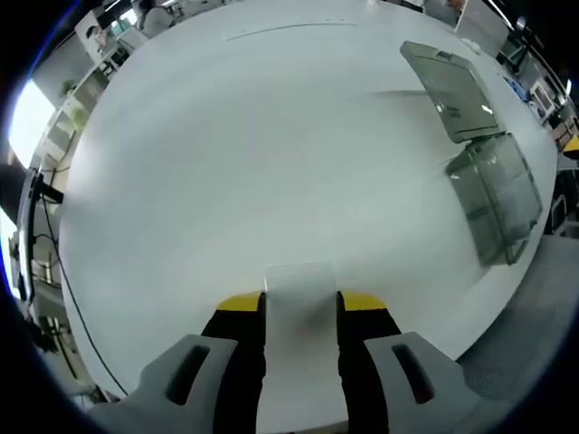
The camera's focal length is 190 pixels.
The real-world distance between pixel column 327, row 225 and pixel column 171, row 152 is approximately 6.8 inches.
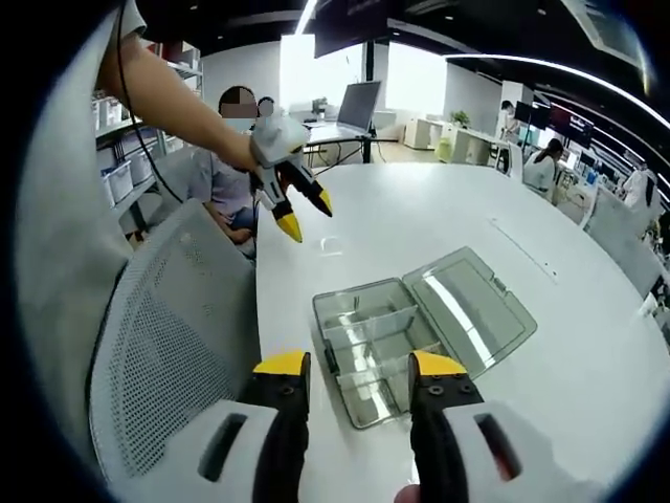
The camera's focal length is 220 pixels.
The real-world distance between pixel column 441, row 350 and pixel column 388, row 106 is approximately 185.6 inches.
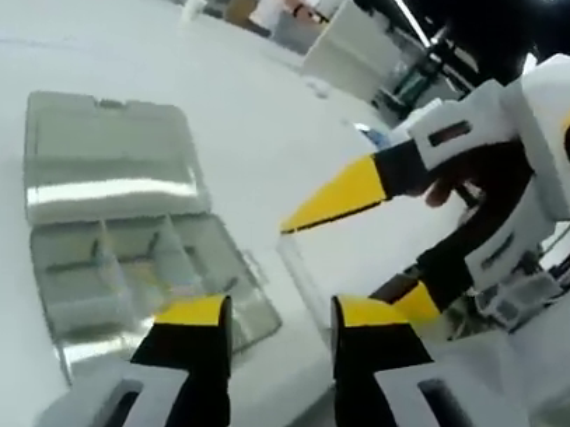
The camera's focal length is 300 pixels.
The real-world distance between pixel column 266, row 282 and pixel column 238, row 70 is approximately 23.6 inches.
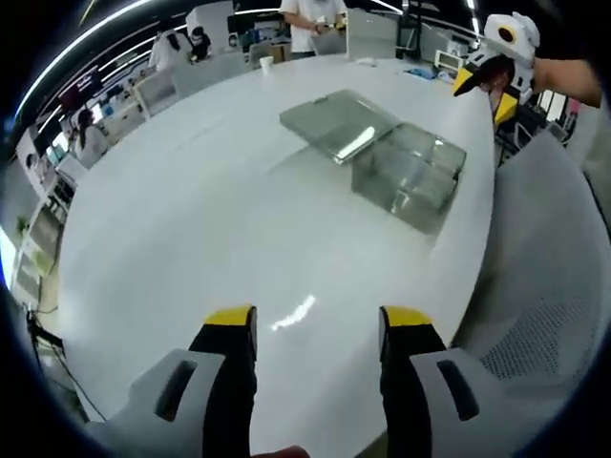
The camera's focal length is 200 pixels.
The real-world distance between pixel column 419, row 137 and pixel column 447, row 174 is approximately 3.4 inches.
